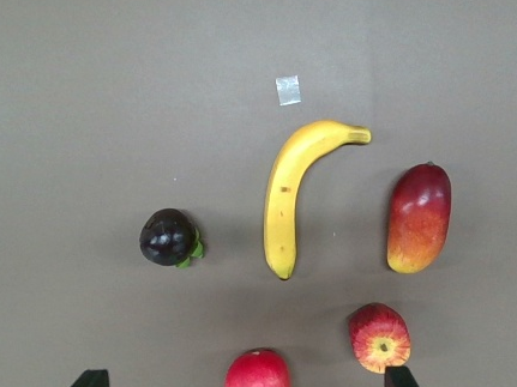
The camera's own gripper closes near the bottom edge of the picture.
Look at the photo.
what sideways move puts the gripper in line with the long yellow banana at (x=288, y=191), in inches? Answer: Roughly 0.8 inches right for the long yellow banana at (x=288, y=191).
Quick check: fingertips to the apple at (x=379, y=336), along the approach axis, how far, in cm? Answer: Looks like 32.2 centimeters.
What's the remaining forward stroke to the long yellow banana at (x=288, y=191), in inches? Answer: 13.3 inches along the approach axis.
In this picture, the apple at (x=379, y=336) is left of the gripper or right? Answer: From what I can see, right.
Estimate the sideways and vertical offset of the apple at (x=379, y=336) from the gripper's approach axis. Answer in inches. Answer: To center the apple at (x=379, y=336) on the tool axis, the gripper moves 4.6 inches right and 4.3 inches down.
